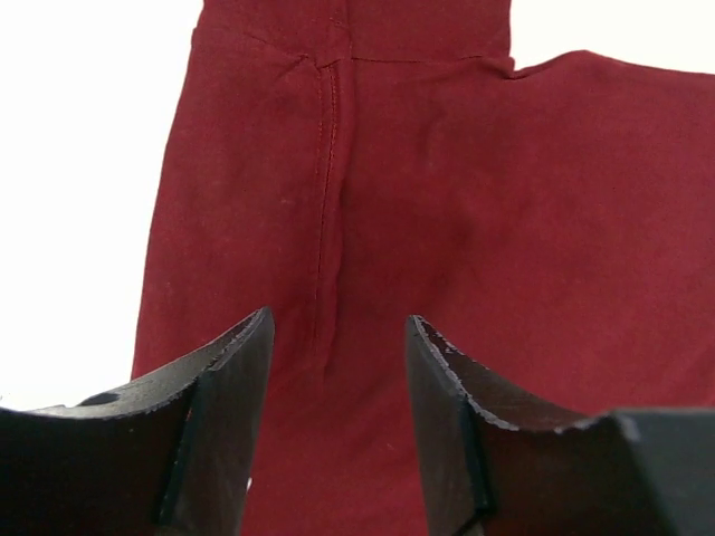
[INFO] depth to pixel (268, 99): 20.9 centimetres
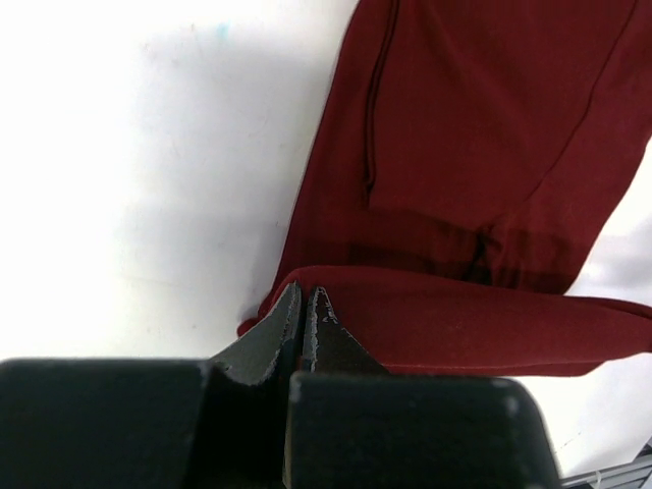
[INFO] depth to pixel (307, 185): 19.8 centimetres
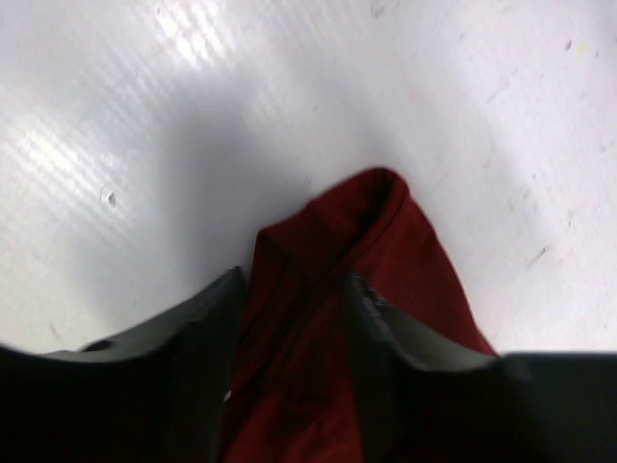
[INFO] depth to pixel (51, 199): 12.5 centimetres
